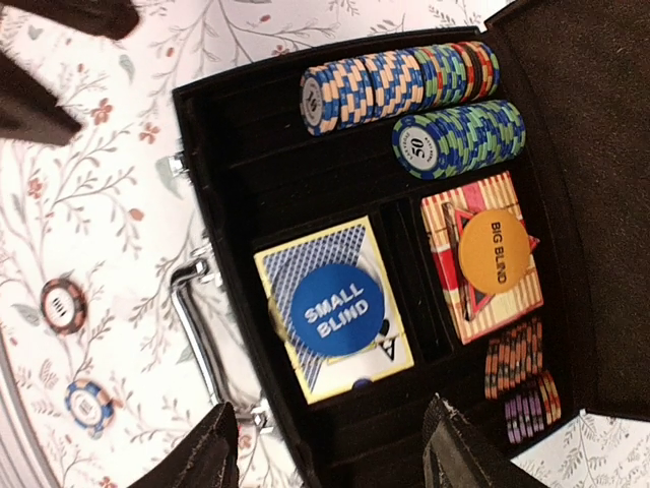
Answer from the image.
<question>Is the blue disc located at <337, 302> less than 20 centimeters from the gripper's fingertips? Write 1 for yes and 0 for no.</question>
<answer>1</answer>
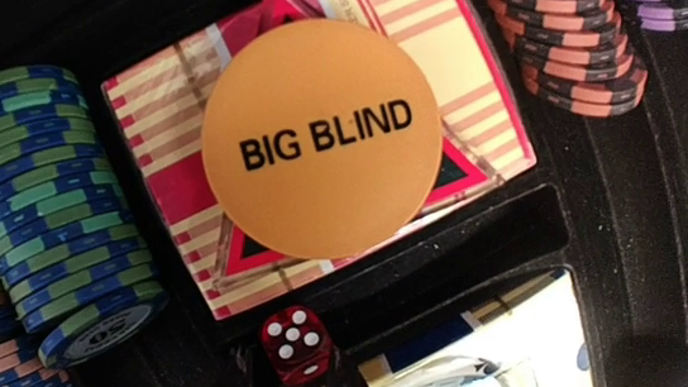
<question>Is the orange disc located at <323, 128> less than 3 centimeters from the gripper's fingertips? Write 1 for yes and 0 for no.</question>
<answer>0</answer>
